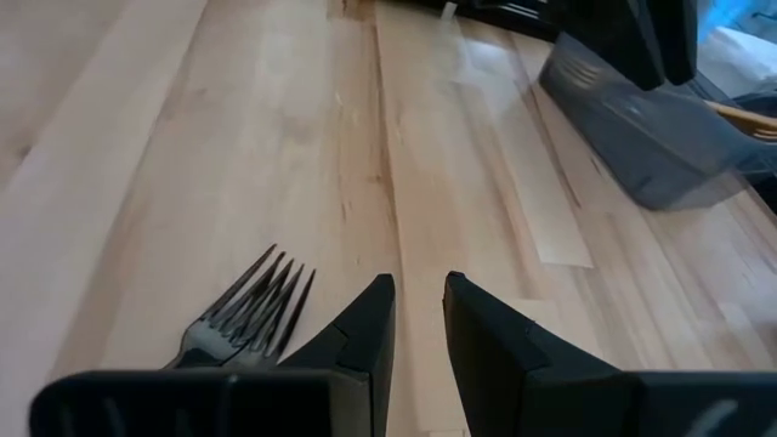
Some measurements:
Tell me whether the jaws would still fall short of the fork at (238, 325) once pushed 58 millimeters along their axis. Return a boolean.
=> false
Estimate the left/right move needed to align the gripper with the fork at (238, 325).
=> left: 73 millimeters
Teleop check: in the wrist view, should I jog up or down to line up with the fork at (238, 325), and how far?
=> down: 43 millimeters
